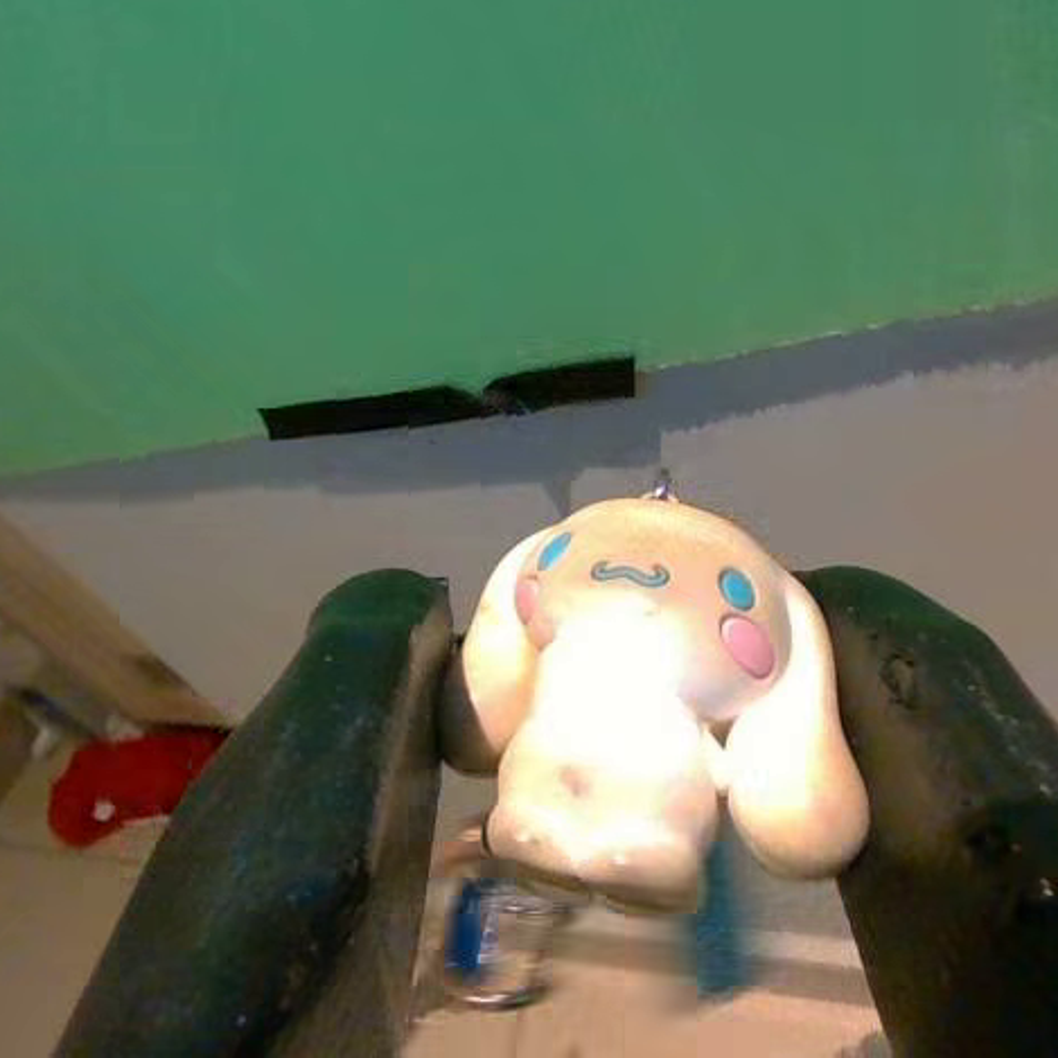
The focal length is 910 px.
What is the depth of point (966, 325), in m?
0.271
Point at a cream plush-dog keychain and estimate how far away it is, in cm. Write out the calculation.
Location: (646, 673)
Opposite edges: (589, 506), (689, 907)
Apparent span = √((689 - 589)² + (907 - 506)²) = 413 px
Actual span ≈ 3.8 cm
Depth = focal length · actual span / apparent span = 910 · 3.8 / 413 = 8.4 cm
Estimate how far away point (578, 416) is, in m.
0.347
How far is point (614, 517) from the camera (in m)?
0.090
